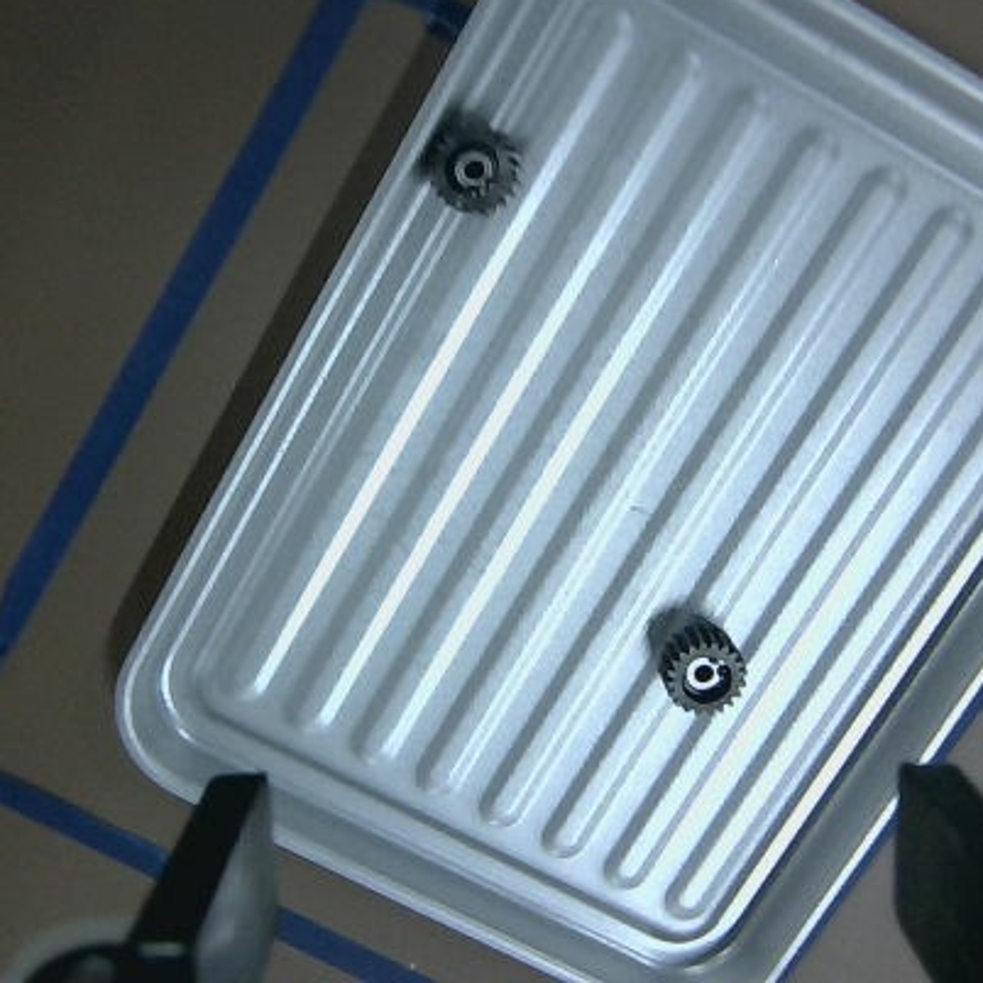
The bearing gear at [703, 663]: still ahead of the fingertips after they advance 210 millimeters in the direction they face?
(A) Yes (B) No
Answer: B
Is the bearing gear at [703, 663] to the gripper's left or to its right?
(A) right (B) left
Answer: A
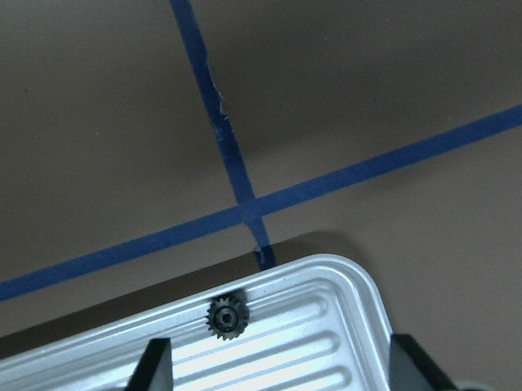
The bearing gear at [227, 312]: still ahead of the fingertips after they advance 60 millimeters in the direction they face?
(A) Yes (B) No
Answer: B
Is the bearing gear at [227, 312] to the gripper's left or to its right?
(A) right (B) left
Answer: B
